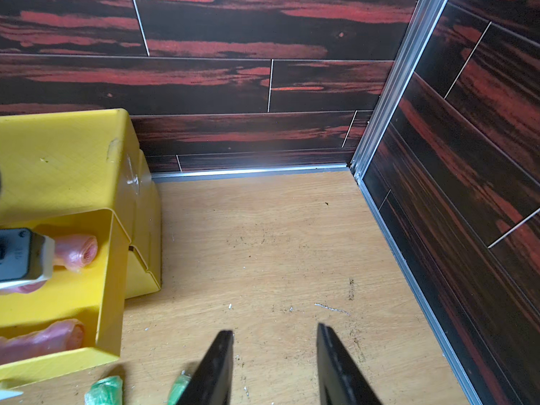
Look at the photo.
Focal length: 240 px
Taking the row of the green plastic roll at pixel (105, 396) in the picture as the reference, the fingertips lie above it.
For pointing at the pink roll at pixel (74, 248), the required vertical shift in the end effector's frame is down.
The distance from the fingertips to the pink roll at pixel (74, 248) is 292 mm.
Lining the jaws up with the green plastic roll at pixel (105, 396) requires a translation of 218 mm to the left and 265 mm down.
